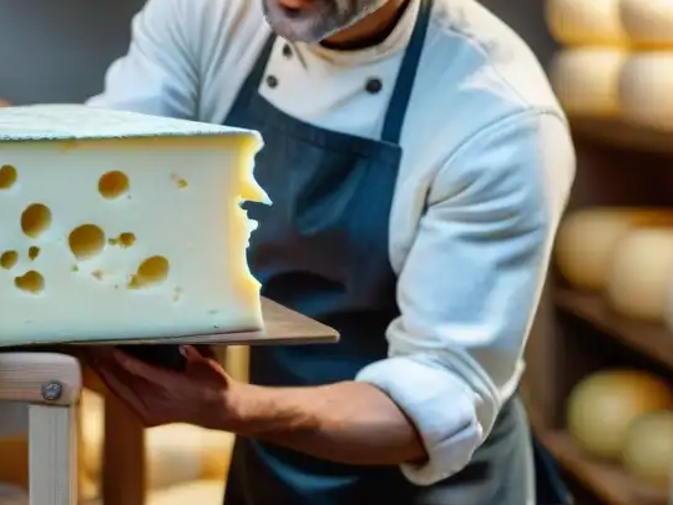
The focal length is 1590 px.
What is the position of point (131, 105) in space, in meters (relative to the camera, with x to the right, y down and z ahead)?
(-0.27, -0.19, 2.05)

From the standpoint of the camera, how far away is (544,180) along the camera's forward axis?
1.92 m

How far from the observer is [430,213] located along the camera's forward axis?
1914 millimetres

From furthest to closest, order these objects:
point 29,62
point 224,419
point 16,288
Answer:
point 29,62 > point 224,419 > point 16,288

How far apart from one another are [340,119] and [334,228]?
0.14 metres

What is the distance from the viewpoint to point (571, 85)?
349 centimetres

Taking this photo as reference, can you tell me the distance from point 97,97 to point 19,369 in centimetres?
88

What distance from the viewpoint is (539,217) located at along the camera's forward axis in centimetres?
192

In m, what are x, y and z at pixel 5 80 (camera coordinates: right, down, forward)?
(-0.77, -0.40, 3.65)

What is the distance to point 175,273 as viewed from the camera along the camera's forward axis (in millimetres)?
1350

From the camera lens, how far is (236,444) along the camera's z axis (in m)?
2.26

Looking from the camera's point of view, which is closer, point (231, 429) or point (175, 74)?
point (231, 429)

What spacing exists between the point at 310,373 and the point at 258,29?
0.46 meters

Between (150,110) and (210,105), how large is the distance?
109mm

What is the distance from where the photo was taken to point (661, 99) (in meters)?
3.12

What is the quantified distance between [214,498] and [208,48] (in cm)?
122

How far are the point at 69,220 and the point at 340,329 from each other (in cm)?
79

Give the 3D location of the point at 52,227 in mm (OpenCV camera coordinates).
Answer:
(-235, -20, 1306)

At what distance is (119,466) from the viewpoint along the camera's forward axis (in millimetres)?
2293

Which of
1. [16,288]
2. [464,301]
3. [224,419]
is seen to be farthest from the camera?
[464,301]

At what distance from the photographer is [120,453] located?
229 centimetres

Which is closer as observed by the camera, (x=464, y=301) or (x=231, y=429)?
(x=231, y=429)

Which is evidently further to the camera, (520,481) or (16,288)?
(520,481)
